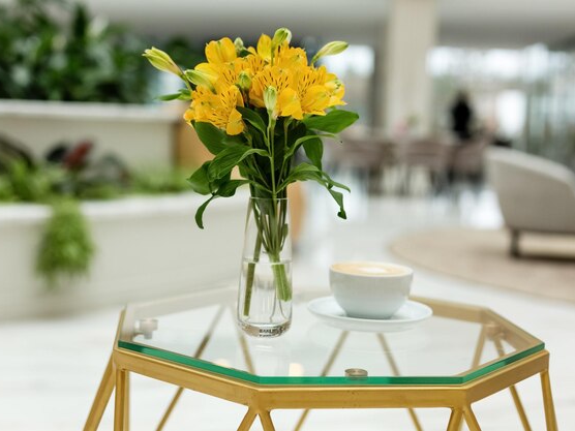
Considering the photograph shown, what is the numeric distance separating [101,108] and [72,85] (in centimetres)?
33

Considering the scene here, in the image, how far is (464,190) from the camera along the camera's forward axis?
14136 millimetres

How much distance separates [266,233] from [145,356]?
0.35 m

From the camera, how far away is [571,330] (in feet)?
13.6

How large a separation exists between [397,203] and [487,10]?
218 inches

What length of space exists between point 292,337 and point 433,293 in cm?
341

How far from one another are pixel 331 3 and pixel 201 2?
2.57m

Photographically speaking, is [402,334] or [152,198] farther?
[152,198]

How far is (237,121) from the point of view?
155cm

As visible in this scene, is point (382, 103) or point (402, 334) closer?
point (402, 334)

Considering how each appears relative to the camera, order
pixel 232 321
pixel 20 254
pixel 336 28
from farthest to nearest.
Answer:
pixel 336 28 → pixel 20 254 → pixel 232 321

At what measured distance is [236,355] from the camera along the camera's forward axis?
1.62m

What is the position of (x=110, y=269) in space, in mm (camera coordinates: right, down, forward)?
(-1003, 304, 4472)

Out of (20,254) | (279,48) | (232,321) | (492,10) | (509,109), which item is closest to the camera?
(279,48)

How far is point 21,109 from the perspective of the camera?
4.94 metres

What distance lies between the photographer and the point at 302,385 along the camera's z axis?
142 cm

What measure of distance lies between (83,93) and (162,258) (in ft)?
5.36

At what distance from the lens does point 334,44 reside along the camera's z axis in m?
1.70

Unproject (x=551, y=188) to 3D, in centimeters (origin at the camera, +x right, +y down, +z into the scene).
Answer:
(208, -21, 626)

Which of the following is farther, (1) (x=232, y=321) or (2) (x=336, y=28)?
(2) (x=336, y=28)

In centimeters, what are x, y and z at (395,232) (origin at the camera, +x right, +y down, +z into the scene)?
(108, 17, 792)

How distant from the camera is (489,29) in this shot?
17168mm

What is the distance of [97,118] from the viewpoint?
541cm
